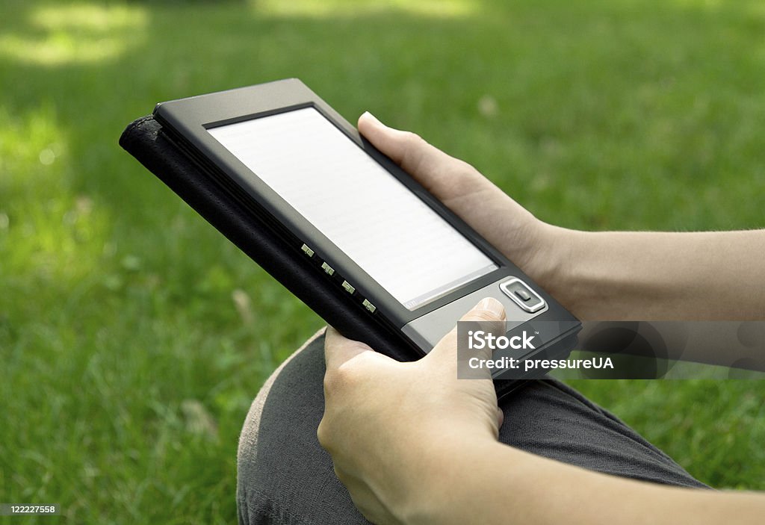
Distance, the e-reader bezel at (285,216) to the blank white screen at (355,204)? Answer in centimetres. A rough figure will do. Answer in a sentence. My estimate is 5 centimeters.
Okay, and how long is the black leather case? Answer in centimetres. A rough figure will do. Tell me briefly. 17 centimeters or so.
real length of the e-reader bezel? Answer in centimetres. A rough figure will do. Answer in a sentence. I'd say 17 centimeters.
